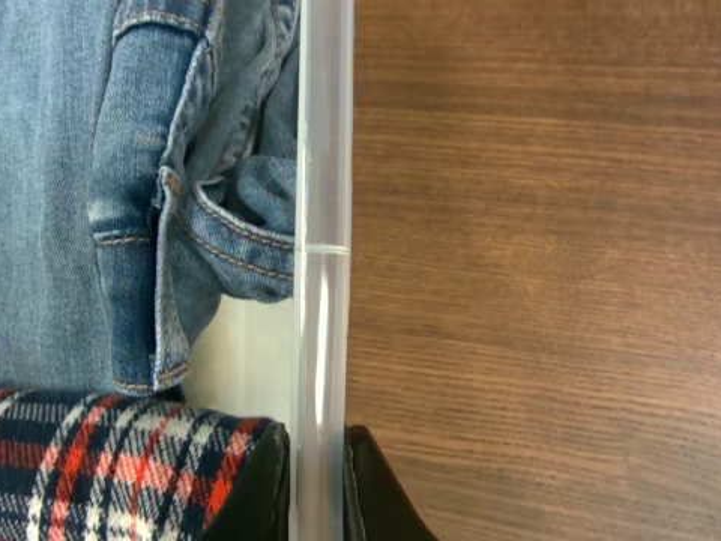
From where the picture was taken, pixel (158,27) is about 11.8 cm away.
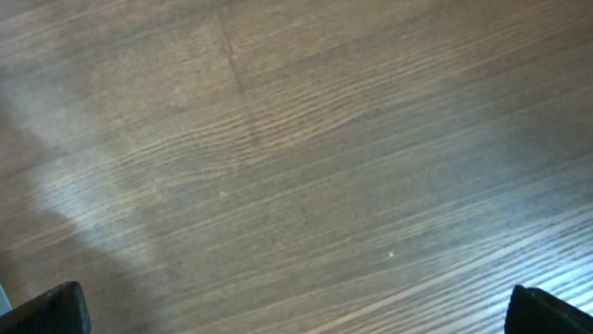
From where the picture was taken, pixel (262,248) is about 29.6 cm away.
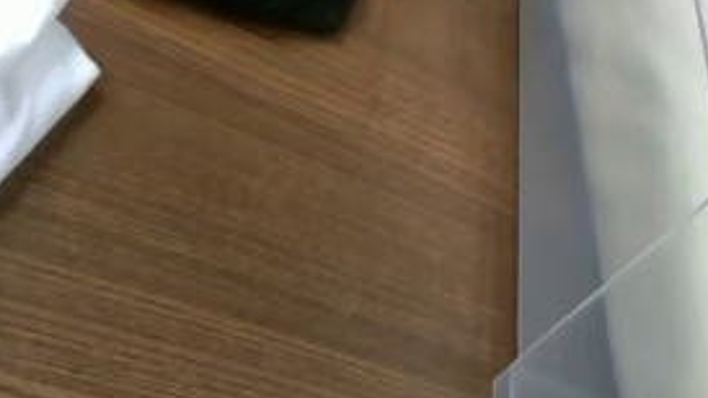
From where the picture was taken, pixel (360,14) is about 32.9 cm away.
